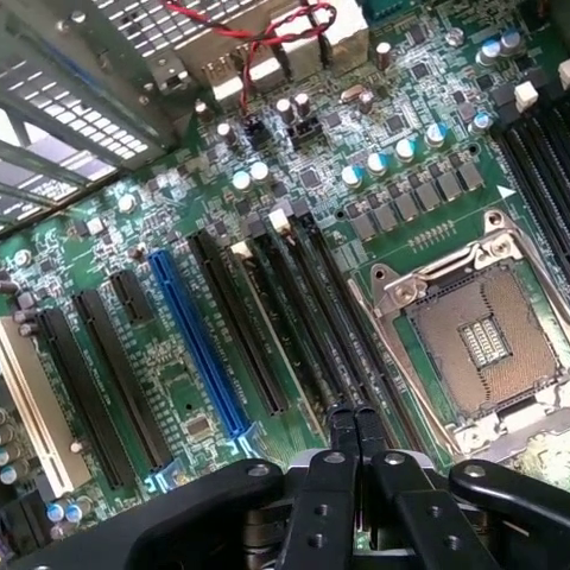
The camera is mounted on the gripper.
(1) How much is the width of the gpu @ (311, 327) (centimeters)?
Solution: No gpu in view, so I can't say.
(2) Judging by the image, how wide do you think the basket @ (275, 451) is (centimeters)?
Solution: This photo doesn't show any basket.
